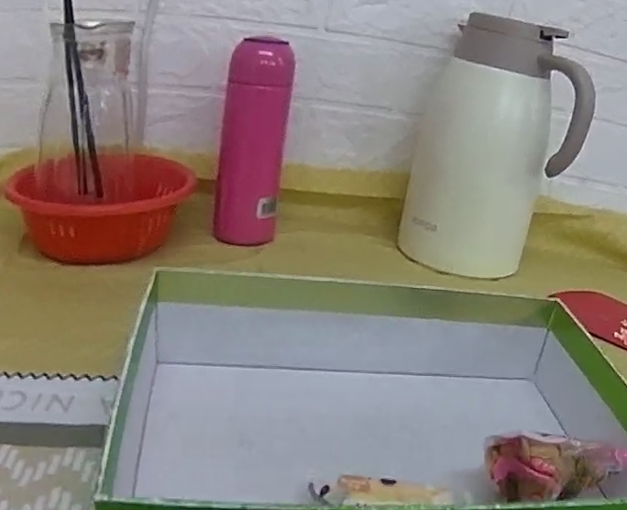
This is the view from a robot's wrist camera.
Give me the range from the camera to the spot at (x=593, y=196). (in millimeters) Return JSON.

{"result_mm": 790}

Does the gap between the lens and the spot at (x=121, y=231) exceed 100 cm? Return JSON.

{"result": false}

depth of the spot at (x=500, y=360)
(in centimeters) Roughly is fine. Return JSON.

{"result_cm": 48}

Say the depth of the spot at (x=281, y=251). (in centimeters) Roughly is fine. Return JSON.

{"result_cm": 69}

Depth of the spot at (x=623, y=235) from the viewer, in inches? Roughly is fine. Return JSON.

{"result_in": 30}

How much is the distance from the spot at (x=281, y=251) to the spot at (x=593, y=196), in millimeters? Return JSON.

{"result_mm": 393}

